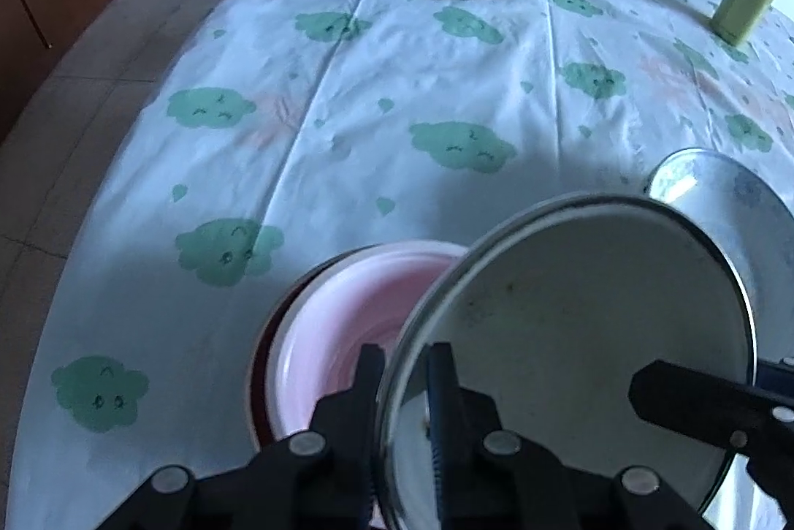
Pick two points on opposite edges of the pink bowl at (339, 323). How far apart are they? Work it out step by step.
True size: about 9.3 cm
Edges: (266, 393), (434, 241)
Size in the image = sqrt((434 - 266)^2 + (393 - 241)^2) = 227 px
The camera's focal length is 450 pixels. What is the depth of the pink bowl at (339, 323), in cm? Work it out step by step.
Depth = focal length * true size / size in the image = 450 * 9.3 / 227 = 18.4 cm
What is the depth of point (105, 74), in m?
1.391
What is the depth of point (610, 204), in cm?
10.7
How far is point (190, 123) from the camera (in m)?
0.288
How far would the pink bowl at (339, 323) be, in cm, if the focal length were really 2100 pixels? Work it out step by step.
Depth = focal length * true size / size in the image = 2100 * 9.3 / 227 = 86.0 cm
